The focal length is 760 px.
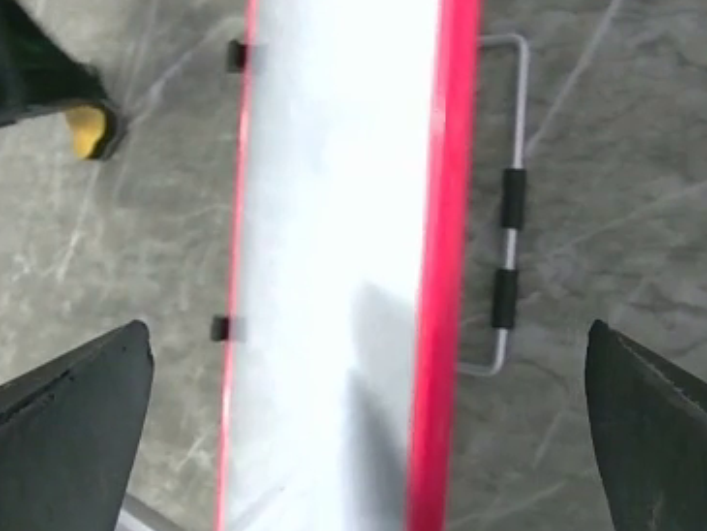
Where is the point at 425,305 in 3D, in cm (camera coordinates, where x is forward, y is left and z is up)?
(12.6, -1.2, -0.7)

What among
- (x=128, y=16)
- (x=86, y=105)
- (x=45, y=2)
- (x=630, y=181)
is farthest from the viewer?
(x=45, y=2)

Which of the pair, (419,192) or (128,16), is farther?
(128,16)

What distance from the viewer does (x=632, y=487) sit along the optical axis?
117mm

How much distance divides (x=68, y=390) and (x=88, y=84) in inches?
15.07

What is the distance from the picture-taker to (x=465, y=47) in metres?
0.125

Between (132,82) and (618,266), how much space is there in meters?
0.353

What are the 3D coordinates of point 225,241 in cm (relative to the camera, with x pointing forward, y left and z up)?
(45.4, 7.5, 1.4)

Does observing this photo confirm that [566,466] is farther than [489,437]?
No

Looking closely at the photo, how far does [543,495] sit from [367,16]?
0.232m

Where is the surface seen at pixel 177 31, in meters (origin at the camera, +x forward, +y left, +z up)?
(0.485, 0.111, 0.148)

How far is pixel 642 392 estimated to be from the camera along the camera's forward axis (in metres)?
0.112

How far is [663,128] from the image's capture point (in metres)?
0.294

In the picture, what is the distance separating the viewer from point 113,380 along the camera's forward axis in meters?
0.133

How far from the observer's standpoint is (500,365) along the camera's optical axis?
33.8cm

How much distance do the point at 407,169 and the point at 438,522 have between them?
0.061 m

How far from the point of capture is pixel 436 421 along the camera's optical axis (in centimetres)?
12.7

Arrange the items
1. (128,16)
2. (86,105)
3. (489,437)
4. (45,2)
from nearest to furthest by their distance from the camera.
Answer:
1. (489,437)
2. (86,105)
3. (128,16)
4. (45,2)

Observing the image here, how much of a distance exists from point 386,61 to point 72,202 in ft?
1.487

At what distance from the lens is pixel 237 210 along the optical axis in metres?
0.442

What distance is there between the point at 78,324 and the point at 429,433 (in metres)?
0.473

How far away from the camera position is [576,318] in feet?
1.038

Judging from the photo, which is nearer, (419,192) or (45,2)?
(419,192)
